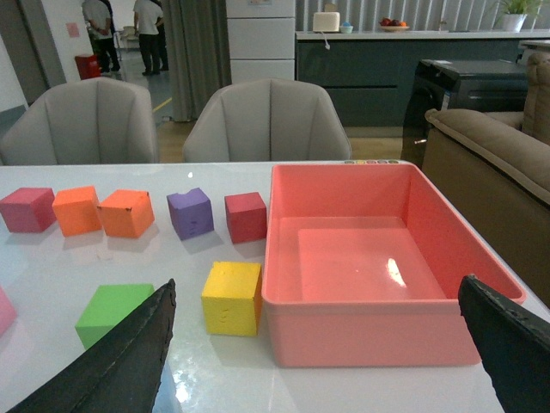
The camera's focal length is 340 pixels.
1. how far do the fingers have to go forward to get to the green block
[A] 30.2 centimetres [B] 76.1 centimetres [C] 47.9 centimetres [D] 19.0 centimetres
D
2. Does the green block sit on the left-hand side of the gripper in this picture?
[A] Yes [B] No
A
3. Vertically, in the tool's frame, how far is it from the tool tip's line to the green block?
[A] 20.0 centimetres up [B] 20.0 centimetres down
B
